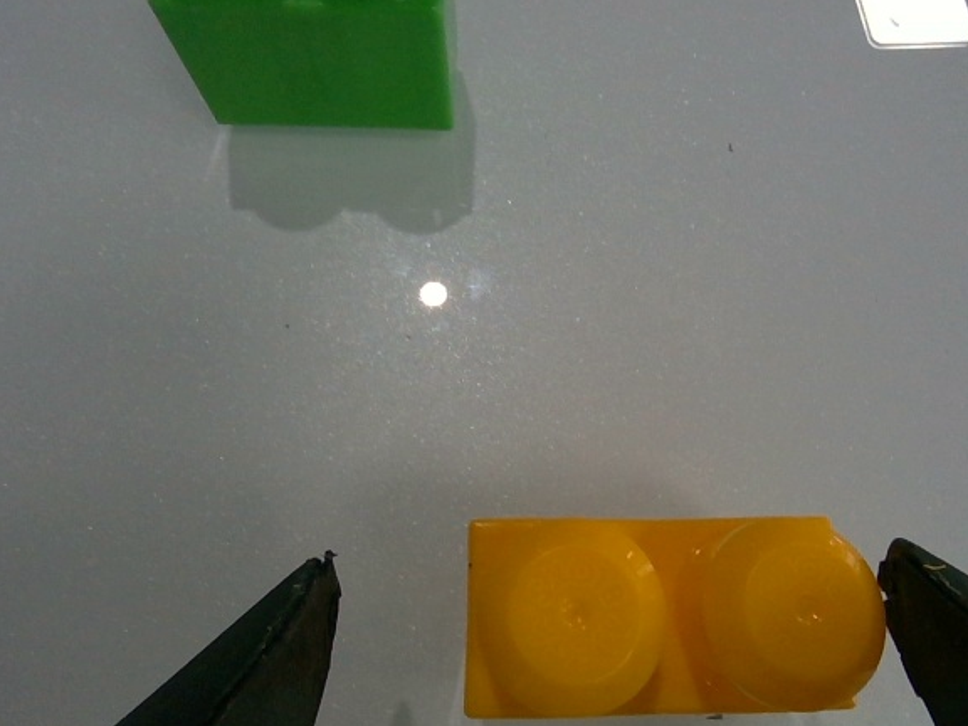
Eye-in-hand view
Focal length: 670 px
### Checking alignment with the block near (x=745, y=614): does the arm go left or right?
From the hand's current position, the block near (x=745, y=614) is to the right.

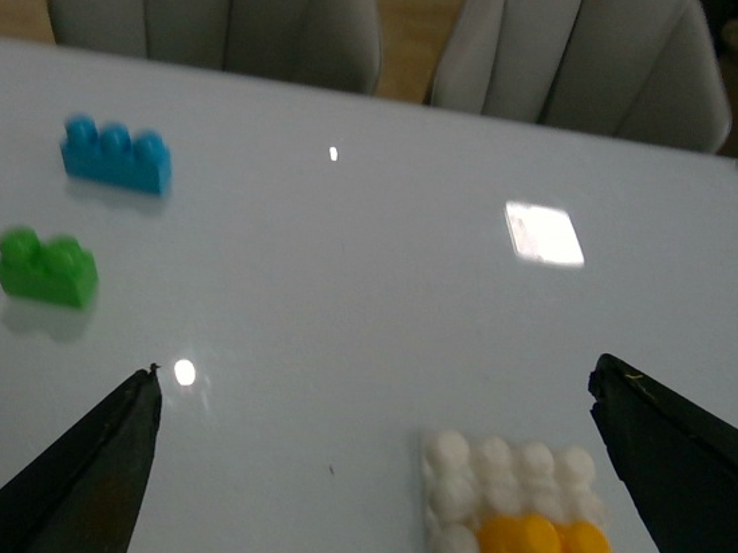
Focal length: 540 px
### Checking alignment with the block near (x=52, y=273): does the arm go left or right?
From the hand's current position, the block near (x=52, y=273) is to the left.

